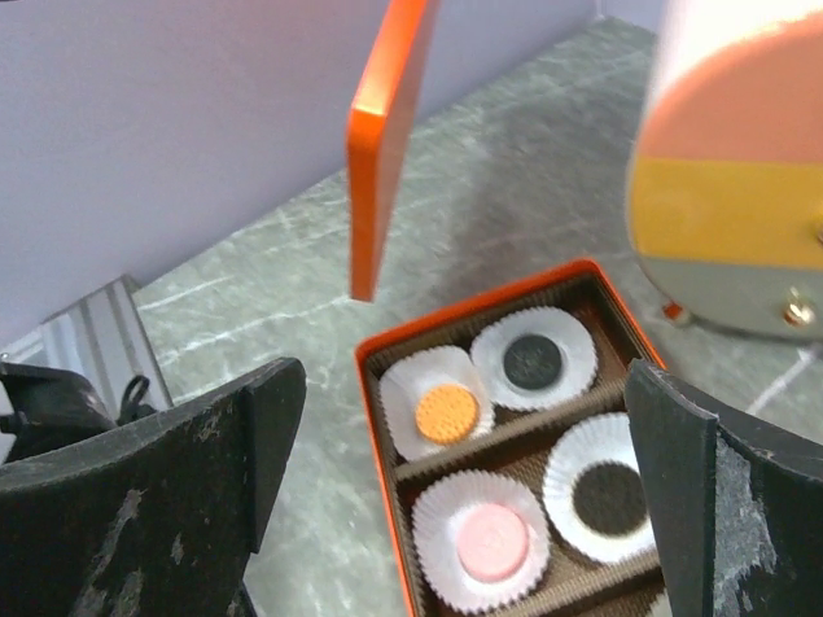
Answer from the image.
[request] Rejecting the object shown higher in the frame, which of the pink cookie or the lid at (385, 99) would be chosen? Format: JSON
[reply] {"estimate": "the pink cookie"}
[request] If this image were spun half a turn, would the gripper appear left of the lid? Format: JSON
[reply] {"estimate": "yes"}
